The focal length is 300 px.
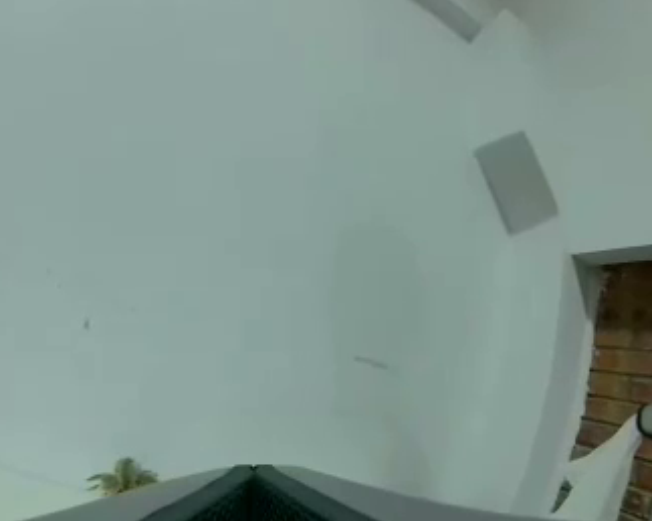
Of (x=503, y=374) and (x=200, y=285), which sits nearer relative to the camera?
(x=200, y=285)

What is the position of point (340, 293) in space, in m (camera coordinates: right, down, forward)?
(0.024, 0.055, 0.515)

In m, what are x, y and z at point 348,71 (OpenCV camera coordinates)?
(0.060, -0.393, 0.621)

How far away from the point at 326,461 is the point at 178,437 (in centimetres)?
25.6

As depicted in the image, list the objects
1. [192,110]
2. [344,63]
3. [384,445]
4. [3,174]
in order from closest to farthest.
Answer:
[3,174]
[192,110]
[384,445]
[344,63]

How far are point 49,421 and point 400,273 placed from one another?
0.627 metres

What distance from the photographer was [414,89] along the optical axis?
2.348 ft

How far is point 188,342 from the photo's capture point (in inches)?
14.96

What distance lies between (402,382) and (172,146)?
1.860 ft

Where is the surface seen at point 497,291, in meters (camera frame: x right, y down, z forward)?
(0.424, 0.064, 0.743)

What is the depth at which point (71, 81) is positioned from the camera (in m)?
0.352

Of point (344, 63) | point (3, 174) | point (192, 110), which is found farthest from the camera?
point (344, 63)

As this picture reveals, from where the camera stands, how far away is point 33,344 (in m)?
0.271

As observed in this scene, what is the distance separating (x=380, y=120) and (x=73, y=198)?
1.895ft

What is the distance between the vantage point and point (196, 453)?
35.3 centimetres

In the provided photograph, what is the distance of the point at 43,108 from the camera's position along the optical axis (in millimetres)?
325

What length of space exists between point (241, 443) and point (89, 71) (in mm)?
642

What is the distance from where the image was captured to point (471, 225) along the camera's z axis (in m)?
0.723

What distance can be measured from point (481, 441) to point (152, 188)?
0.826 metres

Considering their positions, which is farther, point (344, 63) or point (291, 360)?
point (344, 63)

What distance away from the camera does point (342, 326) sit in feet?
1.665

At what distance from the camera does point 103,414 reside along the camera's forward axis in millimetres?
300

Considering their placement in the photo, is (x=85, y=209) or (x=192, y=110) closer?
(x=85, y=209)
